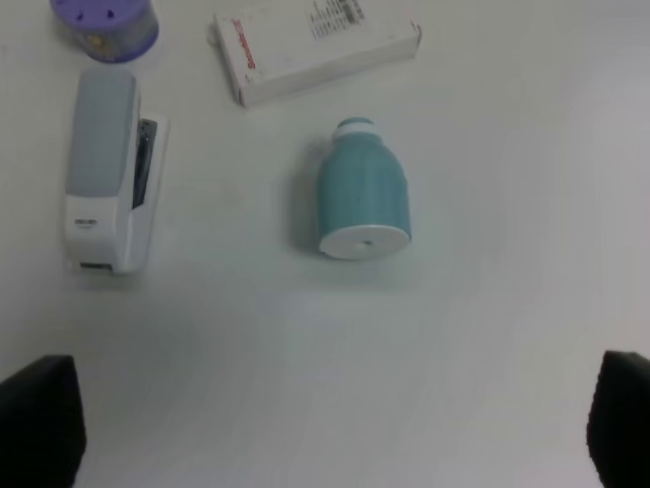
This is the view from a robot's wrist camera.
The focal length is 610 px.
To centre the stapler, which direction would be counterproductive to pan, right or left? Answer: right
If I push the stapler from its left side, will it move away from the centre or toward the centre of the photo? Answer: toward the centre
